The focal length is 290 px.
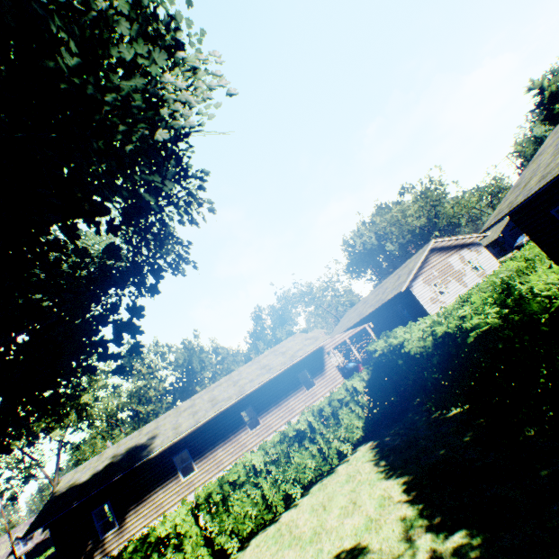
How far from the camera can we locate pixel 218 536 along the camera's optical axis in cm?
1034

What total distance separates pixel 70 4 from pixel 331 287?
65.1m

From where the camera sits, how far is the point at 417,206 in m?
71.7

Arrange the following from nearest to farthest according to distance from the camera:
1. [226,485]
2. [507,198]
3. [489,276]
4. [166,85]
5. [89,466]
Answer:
[166,85] → [226,485] → [507,198] → [489,276] → [89,466]

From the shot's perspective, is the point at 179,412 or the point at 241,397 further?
the point at 179,412

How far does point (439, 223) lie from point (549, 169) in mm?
65877

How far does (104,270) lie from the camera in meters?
11.2

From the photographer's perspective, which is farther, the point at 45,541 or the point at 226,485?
the point at 45,541

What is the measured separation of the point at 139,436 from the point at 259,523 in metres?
15.9

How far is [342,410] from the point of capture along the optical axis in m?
11.9

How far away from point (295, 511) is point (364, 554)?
449cm

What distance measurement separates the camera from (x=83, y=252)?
35.2 ft

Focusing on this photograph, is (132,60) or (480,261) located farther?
(480,261)

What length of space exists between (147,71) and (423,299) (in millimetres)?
23700

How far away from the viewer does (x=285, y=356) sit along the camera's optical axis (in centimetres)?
2355

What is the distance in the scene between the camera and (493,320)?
539 centimetres

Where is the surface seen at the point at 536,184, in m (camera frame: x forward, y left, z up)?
(10.75, -9.64, 3.56)

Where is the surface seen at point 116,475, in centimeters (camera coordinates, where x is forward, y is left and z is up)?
(1702, 964, -1164)

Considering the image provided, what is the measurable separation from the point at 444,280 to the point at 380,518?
22838mm

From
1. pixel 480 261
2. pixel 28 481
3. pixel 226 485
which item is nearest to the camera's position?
pixel 226 485

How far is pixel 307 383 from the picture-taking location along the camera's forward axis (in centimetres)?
3137

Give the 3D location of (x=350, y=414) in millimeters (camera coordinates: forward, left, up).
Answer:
(11894, -2957, -5627)

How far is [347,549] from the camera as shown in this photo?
256 inches
